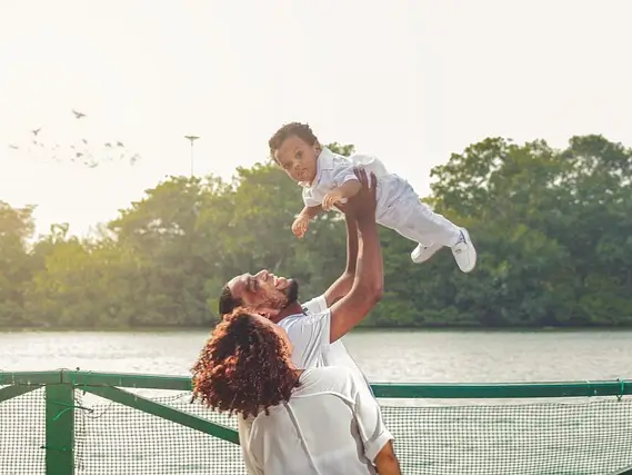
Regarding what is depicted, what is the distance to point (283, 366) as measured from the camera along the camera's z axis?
380cm

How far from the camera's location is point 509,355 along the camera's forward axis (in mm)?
48984

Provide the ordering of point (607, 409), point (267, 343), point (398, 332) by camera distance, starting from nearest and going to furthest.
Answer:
point (267, 343) < point (607, 409) < point (398, 332)

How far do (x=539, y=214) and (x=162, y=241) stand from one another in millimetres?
22078

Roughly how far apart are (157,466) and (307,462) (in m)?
2.50

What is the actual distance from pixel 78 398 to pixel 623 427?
2636 mm

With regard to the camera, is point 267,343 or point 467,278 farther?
point 467,278

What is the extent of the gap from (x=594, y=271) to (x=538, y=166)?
8.02m

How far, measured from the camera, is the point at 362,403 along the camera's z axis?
3857 millimetres

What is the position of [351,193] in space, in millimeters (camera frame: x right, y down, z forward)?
(141, -177, 5093)

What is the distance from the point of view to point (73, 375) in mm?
5881

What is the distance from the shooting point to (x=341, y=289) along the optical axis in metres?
4.87

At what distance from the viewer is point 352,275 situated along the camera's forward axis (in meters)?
4.89

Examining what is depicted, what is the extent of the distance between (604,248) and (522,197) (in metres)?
6.69

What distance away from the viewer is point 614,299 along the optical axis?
69278mm

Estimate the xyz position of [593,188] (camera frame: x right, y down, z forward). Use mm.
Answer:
(15910, -2800, 73341)

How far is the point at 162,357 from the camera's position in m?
50.0

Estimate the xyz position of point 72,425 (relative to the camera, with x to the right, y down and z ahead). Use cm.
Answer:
(-113, 87, 595)

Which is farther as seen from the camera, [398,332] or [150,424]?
[398,332]

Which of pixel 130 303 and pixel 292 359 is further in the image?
pixel 130 303

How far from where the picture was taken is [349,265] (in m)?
4.96

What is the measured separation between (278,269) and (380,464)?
65747mm

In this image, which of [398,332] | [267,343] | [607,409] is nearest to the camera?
[267,343]
